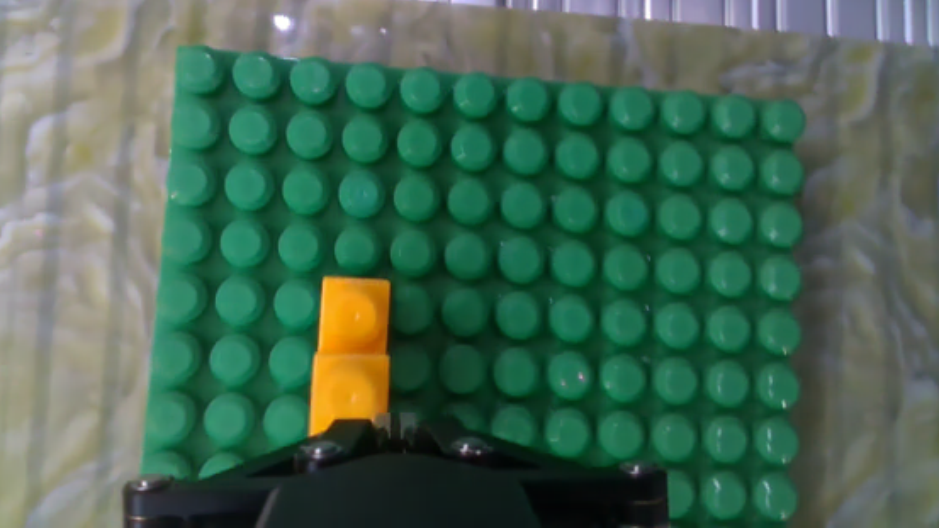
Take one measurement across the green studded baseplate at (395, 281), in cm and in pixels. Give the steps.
Actual size ≈ 37.3 cm
Edge pixels: (162, 261), (791, 317)
Apparent size = √((791 - 162)² + (317 - 261)²) = 631 px
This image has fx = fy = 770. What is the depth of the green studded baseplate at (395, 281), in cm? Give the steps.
Depth = focal length · actual size / apparent size = 770 · 37.3 / 631 = 45.5 cm
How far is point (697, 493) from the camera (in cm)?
45.0
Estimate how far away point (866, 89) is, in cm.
55.1
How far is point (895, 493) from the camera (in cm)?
52.5
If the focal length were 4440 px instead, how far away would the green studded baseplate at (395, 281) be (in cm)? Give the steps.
Depth = focal length · actual size / apparent size = 4440 · 37.3 / 631 = 262.5 cm
